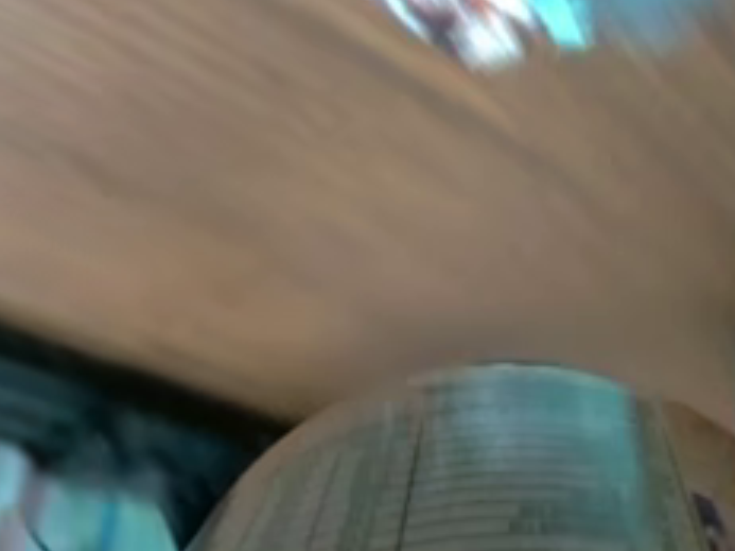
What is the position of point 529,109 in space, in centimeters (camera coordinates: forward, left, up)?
(38.1, -6.0, 6.0)

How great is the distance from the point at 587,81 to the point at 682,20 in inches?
1.55

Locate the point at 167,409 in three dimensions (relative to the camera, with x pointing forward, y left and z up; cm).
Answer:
(49.0, 9.0, -6.2)

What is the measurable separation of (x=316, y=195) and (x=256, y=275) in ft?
0.173

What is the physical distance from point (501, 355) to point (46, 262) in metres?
0.233

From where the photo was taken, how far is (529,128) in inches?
15.39

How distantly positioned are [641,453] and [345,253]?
0.350m

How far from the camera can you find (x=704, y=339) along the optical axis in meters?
0.565

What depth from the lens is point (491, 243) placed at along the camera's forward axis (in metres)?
0.450

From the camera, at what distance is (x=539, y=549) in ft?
0.237

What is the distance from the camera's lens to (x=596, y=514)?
7.6 cm

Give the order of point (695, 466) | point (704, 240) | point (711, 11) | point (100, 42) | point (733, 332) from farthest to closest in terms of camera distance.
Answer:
point (733, 332) > point (704, 240) > point (711, 11) > point (100, 42) > point (695, 466)

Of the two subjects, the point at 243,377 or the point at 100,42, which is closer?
the point at 100,42

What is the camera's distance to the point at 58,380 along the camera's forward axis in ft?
1.466

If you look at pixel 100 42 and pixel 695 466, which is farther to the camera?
pixel 100 42

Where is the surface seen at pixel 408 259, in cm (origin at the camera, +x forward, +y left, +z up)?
(44.8, -1.9, 0.6)

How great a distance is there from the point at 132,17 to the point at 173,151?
58mm

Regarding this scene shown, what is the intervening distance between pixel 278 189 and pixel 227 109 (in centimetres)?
4.7

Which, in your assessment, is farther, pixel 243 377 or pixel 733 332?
pixel 733 332

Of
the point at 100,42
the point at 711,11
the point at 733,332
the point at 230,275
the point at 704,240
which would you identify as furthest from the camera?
the point at 733,332

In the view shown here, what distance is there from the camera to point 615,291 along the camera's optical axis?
1.653ft

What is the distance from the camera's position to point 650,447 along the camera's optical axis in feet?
0.289

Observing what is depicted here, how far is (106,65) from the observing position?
33.2 cm
